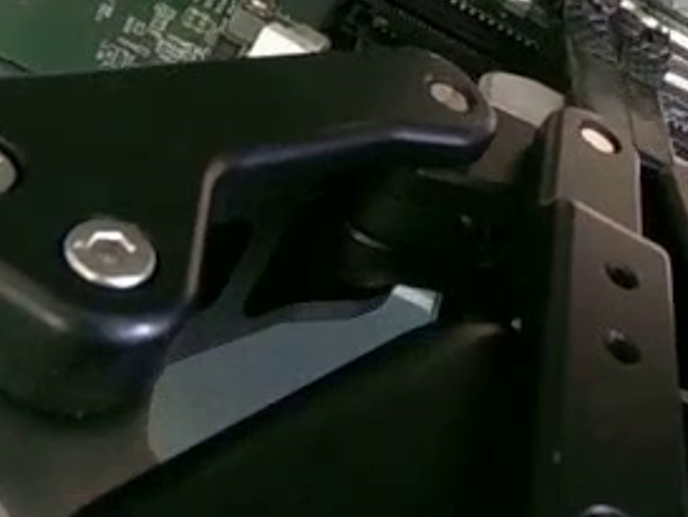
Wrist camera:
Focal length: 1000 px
Which has the larger depth value, pixel <548, 218> or pixel <81, 66>? Answer in JSON.

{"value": "pixel <81, 66>"}

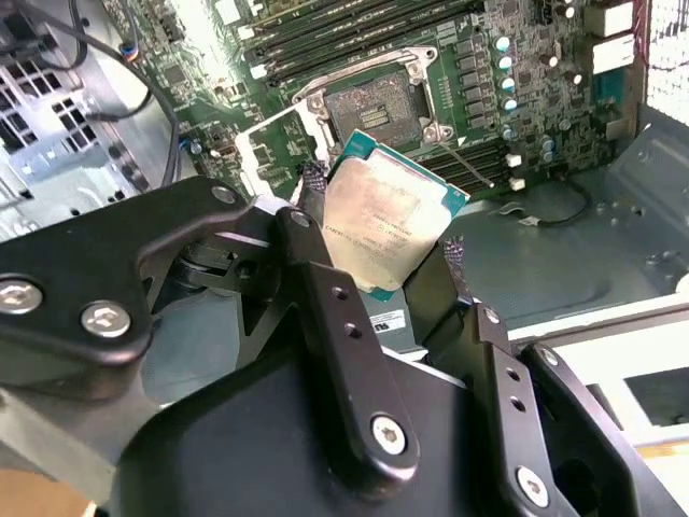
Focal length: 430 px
Which has the larger depth value, pixel <19, 248> or pixel <390, 143>? Answer in JSON.

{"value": "pixel <390, 143>"}

